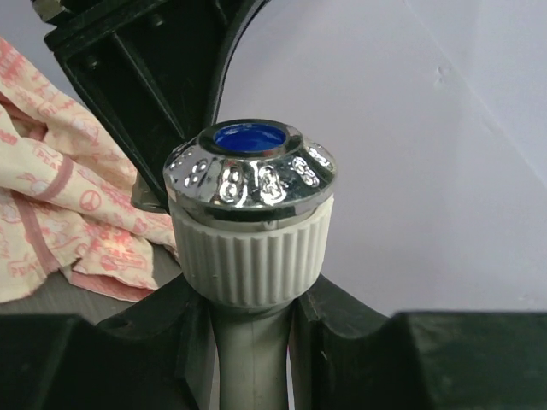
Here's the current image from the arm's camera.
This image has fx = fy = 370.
Operator: Tell me the distance from the viewpoint to the point at column 355, row 123. Answer in a sentence.
Robot: In camera coordinates, the point at column 355, row 123 has a depth of 27.6 inches.
Operator: Check the photo: how much farther is the point at column 179, row 69 than the ribbed white knob near column 249, row 256? Answer in a sentence.
Robot: The depth offset of the point at column 179, row 69 relative to the ribbed white knob near column 249, row 256 is 2.7 inches.
Operator: Is the point at column 534, row 227 more remote from the camera than the point at column 330, row 325?
Robot: Yes
Operator: The point at column 396, row 187 is how far from the camera? Answer in a sentence.
Robot: The depth of the point at column 396, row 187 is 26.4 inches.
Operator: Camera distance of the point at column 361, row 163? Answer in a sentence.
Robot: The image puts the point at column 361, row 163 at a depth of 27.3 inches.
Operator: Camera distance of the point at column 314, row 200? Answer in a sentence.
Robot: The camera is separated from the point at column 314, row 200 by 3.0 inches.
